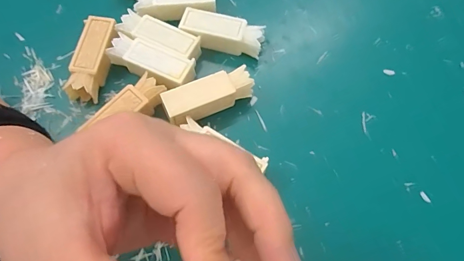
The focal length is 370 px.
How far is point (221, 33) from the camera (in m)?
0.264
